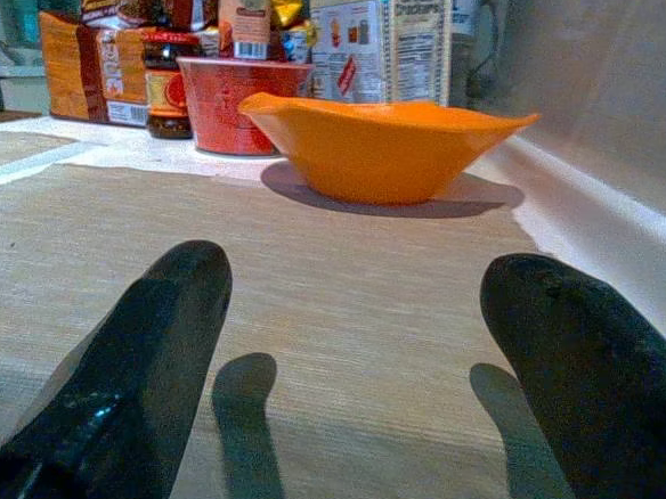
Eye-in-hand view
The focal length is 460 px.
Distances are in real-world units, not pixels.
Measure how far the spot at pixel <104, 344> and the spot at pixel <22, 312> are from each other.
11.4 centimeters.

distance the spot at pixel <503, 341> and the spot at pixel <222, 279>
6.2 centimeters.

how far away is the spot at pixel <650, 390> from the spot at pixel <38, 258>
21.1 centimeters.

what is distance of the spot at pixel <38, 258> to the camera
19.2 centimeters.

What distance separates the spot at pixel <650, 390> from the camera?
6.1 centimeters.

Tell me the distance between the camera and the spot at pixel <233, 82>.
38.5 centimeters.

